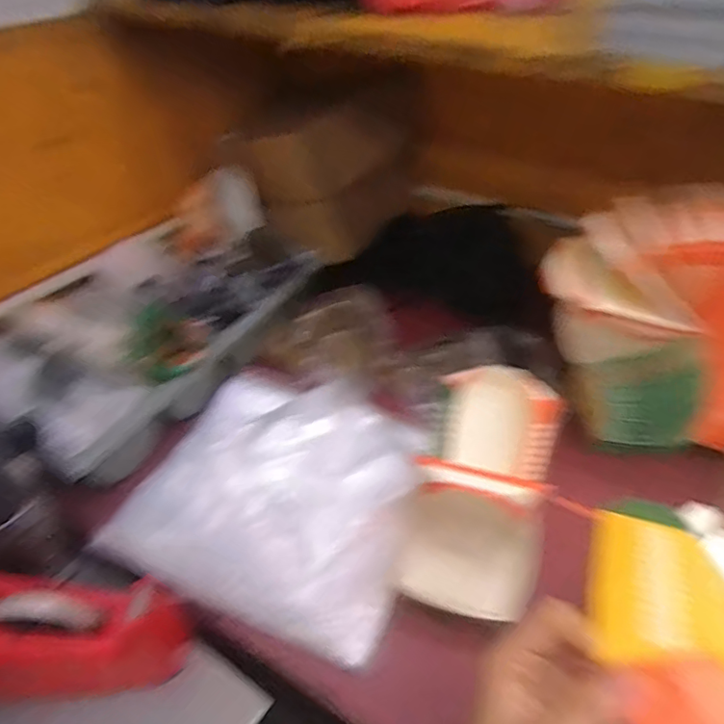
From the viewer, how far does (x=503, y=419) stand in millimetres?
526

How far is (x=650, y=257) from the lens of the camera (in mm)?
497

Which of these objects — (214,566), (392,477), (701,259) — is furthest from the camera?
(392,477)

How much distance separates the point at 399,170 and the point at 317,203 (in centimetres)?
16.1

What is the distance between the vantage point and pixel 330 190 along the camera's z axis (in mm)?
857

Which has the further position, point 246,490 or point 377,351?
point 377,351

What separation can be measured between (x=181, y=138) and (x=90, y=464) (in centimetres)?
76.9

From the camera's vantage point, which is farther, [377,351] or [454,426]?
[377,351]

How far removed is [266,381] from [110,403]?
7.98 inches

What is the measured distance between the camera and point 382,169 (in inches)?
35.32

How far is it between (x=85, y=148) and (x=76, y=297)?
0.880 feet

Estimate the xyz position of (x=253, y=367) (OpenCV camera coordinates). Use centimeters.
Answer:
(-15.8, 0.8, 80.4)

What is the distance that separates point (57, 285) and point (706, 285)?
0.86 metres

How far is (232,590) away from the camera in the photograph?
0.55 m

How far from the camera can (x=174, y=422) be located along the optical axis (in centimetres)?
71.3

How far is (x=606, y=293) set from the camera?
1.718ft

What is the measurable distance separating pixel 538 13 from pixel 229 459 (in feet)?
1.98

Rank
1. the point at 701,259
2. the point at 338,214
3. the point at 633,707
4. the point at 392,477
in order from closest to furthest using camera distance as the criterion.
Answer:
the point at 633,707 → the point at 701,259 → the point at 392,477 → the point at 338,214

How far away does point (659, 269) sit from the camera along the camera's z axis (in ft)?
1.62

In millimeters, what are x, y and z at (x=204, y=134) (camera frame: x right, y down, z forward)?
(-331, -479, 1157)

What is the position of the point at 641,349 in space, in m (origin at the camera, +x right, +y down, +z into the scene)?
(0.271, -0.012, 0.533)

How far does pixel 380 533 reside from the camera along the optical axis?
0.59 m

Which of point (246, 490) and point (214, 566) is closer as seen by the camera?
point (214, 566)
